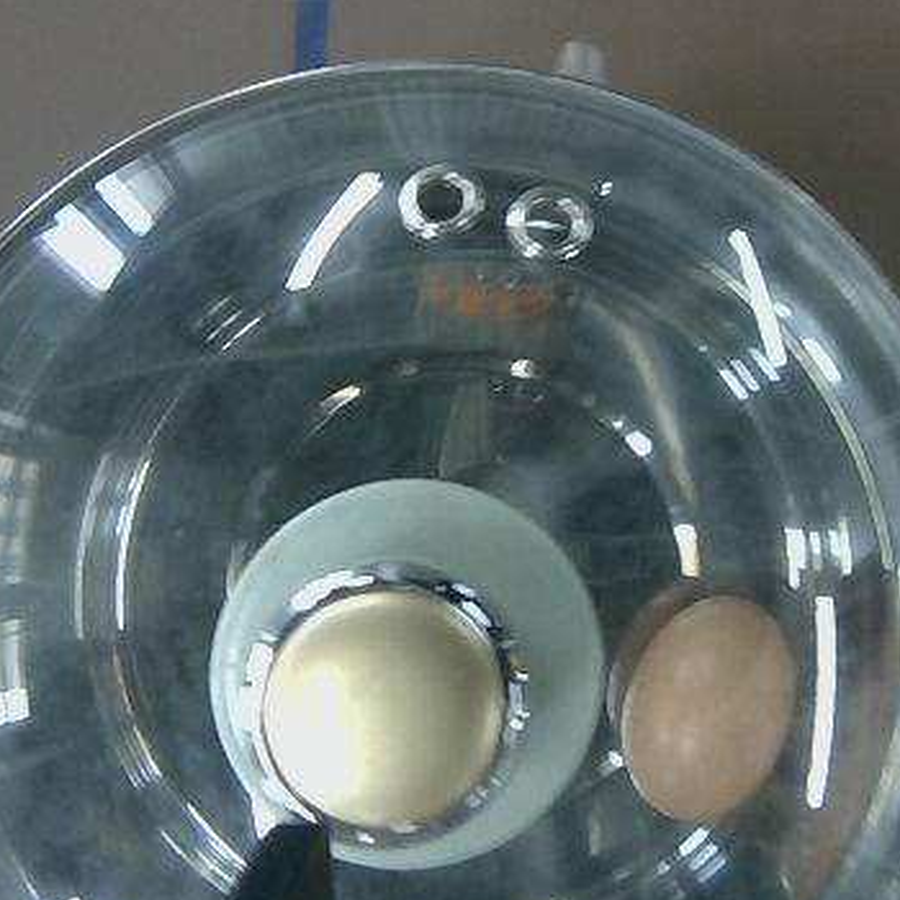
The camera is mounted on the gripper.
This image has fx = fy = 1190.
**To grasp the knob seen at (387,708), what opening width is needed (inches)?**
Around 1.5 in.

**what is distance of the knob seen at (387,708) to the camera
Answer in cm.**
Around 18.2 cm.

